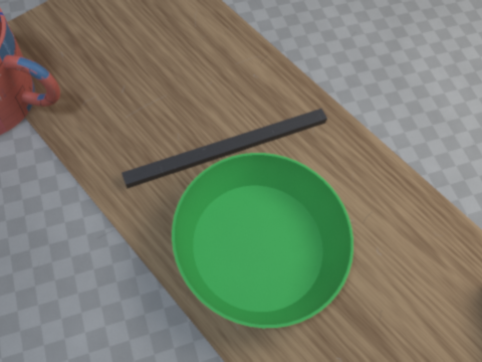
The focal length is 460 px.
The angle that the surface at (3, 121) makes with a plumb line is 4°.
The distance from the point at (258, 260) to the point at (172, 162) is 10 cm.
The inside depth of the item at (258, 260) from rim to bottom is 3 cm.
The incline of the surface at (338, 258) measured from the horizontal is 66°.
